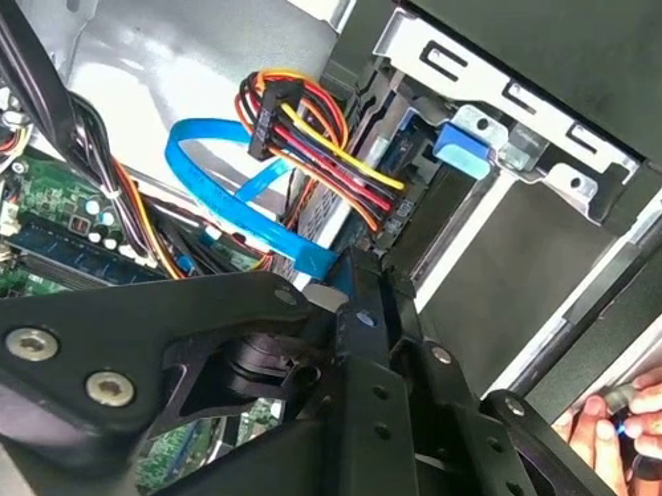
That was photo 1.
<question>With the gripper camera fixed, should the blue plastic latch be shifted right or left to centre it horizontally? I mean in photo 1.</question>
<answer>left</answer>
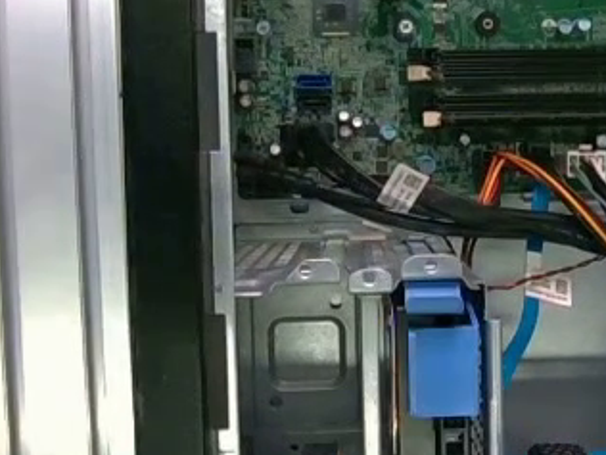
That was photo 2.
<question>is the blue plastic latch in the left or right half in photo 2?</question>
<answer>right</answer>
